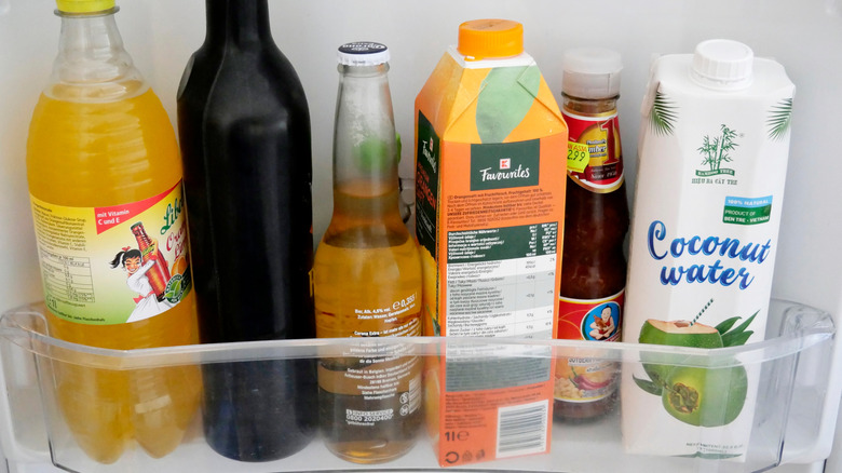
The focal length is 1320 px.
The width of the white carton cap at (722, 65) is thirty-two millimetres.
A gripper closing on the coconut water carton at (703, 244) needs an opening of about eighty-two millimetres.
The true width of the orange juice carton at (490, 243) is eighty-one millimetres.
